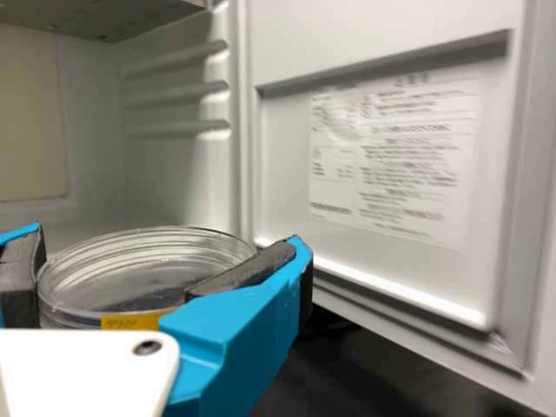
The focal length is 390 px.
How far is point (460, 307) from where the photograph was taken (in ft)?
0.833

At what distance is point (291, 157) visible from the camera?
0.387 meters

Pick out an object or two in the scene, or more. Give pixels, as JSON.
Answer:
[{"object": "dish", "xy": [131, 265]}]

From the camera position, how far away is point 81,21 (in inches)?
20.70

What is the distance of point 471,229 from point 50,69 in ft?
1.946

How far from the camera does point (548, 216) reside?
20.9 centimetres

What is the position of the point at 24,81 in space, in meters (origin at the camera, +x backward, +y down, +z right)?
(-0.554, -0.177, -0.354)

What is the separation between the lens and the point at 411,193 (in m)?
0.276

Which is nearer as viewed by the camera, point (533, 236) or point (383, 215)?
point (533, 236)

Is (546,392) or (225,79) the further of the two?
(225,79)

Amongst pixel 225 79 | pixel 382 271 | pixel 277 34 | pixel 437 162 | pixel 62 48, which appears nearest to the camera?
pixel 437 162

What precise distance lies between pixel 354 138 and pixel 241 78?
181 mm

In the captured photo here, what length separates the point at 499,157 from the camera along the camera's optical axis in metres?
0.226

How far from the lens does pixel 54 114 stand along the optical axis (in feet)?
1.901

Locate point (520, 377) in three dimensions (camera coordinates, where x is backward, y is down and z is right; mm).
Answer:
(-229, 101, 144)

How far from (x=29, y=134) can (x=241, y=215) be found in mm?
342

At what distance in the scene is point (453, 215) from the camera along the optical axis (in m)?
0.252

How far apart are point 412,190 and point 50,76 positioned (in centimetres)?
54.6
